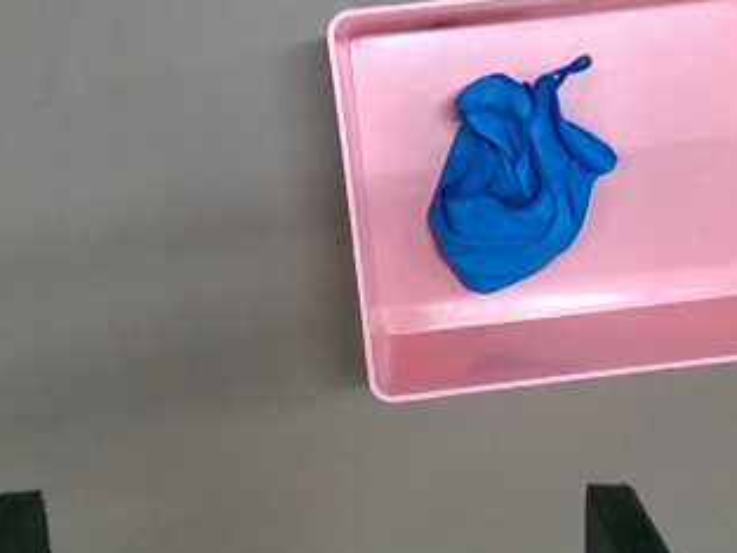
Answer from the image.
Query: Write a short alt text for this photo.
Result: A crumpled blue item rests in a pink tray on a grey surface.
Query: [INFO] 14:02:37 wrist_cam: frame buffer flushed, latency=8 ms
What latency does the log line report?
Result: 8 ms
Query: How far does the camera sit from the wad located at (514, 182)? No need to be exact. Answer in a sentence.
Result: In camera coordinates, the wad located at (514, 182) has a depth of 0.61 metres.
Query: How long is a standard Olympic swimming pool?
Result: A standard Olympic swimming pool is 50 metres long.
Query: Tell me how far into the scene the bin located at (606, 368) sits, measured from the camera. No need to be exact. Answer in a sentence.
Result: From the look of it, the bin located at (606, 368) is 0.59 metres from the camera.
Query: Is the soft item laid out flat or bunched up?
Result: Bunched up
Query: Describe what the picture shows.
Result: Seen from above, a shallow pink tray on a plain grey surface holds a scrunched-up blue object, with dark gripper tips at the bottom edge.
